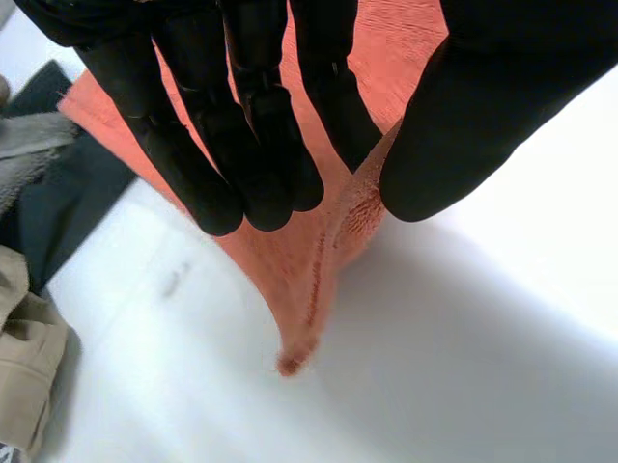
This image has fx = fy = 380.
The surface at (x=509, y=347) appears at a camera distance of 168 millimetres.
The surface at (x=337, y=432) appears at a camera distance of 175 millimetres.
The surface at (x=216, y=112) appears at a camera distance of 121 millimetres.
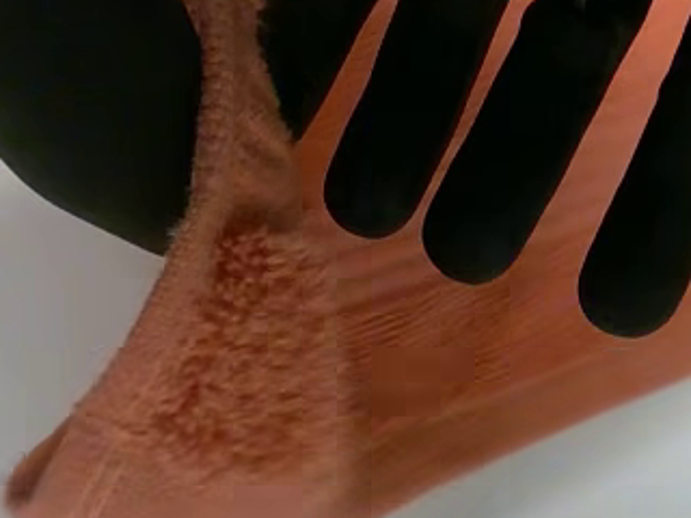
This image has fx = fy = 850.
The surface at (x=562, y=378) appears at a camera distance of 265 millimetres.
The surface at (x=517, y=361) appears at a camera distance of 262 millimetres.
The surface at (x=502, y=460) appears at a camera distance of 263 millimetres.
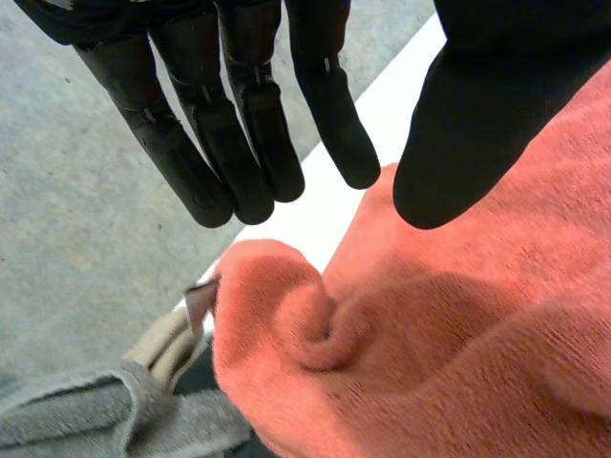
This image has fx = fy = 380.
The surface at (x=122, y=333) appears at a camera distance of 547 millimetres.
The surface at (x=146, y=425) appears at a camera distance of 215 millimetres.
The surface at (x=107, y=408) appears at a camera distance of 217 millimetres.
